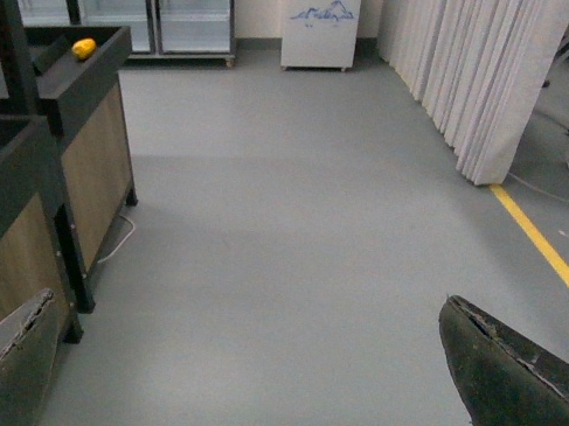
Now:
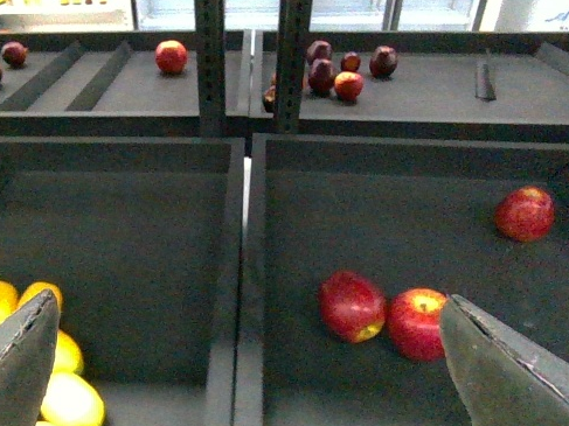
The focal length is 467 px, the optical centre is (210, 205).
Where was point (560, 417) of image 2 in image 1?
on the gripper
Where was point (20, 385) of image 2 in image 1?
on the gripper
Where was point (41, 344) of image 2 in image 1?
on the gripper
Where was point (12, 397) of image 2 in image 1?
on the gripper
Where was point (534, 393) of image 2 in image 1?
on the gripper
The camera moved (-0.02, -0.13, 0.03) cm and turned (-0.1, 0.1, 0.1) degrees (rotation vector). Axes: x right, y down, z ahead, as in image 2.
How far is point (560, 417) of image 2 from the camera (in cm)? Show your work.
In image 1: it moves with the camera, so can't triangulate
Depth by eye ≈ 7.0 cm
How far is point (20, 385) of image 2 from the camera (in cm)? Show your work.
In image 1: it moves with the camera, so can't triangulate
Depth by eye ≈ 8.2 cm
